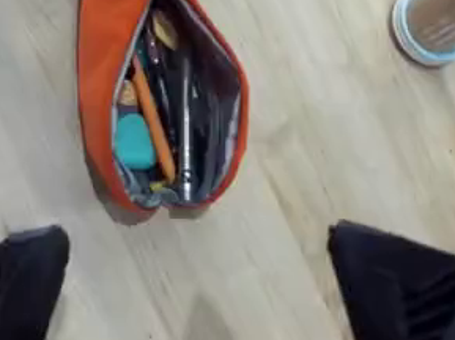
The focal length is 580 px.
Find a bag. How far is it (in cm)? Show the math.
Location: (161, 71)
Opposite edges: (77, 66), (240, 66)
Apparent size = 240 - 77 = 163 px
Physical size ≈ 11.9 cm
Depth = focal length × physical size / apparent size = 580 × 11.9 / 163 = 42.3 cm
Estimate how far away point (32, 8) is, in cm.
46.0
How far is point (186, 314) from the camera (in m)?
0.460
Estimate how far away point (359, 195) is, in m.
0.522
